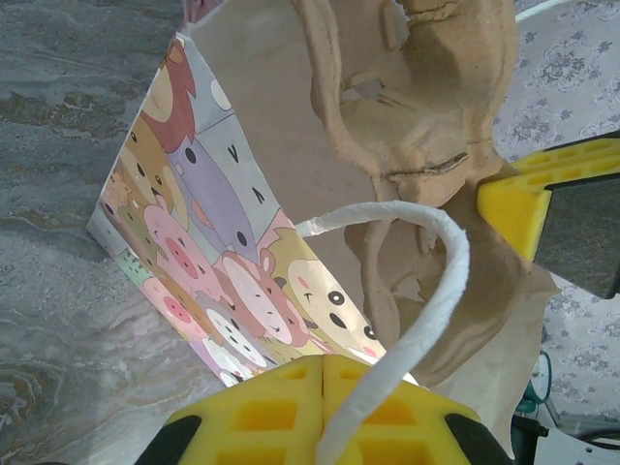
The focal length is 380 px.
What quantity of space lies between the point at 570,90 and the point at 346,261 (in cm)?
52.9

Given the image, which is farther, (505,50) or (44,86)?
(44,86)

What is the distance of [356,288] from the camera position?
14.0cm

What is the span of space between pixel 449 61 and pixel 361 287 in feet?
0.345

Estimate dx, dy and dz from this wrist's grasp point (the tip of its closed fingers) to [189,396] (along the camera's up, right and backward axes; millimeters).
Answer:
(-111, -113, -245)

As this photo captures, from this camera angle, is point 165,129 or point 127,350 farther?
point 127,350

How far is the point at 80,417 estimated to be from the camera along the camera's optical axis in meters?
0.287

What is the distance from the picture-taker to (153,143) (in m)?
0.166

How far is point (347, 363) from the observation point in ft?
0.272

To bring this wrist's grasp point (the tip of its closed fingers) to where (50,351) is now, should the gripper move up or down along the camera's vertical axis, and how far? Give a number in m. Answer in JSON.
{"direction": "down", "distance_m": 0.055}

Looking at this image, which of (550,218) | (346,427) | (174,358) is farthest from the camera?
(174,358)

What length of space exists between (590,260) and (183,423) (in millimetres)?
170

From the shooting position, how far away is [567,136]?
0.524m

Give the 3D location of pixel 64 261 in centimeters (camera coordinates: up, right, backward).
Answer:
(-2.3, -20.3, -30.5)

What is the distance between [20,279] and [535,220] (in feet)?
1.125

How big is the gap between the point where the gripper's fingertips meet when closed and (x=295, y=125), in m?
0.080

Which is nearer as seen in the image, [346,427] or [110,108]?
[346,427]

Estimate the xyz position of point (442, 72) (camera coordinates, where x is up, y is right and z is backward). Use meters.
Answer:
(0.071, 0.056, -0.166)

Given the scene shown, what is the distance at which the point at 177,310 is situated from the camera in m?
0.301

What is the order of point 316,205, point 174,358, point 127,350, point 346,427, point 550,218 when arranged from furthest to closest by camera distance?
point 174,358 > point 127,350 > point 550,218 > point 316,205 > point 346,427

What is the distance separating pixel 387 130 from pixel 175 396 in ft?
0.981

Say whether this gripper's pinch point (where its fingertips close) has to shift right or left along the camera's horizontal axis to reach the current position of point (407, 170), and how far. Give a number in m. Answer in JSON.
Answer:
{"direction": "right", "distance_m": 0.035}

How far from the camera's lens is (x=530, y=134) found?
0.554 m

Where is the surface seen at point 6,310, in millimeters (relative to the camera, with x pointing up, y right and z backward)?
(-57, -226, -276)

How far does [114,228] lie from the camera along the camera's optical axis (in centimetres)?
27.6

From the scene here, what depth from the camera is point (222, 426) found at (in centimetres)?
6.0
